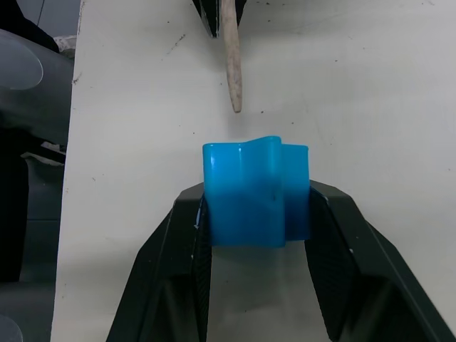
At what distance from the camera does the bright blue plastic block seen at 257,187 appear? I'd say 0.076 meters.
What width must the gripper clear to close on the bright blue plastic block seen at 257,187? About 0.031 meters.
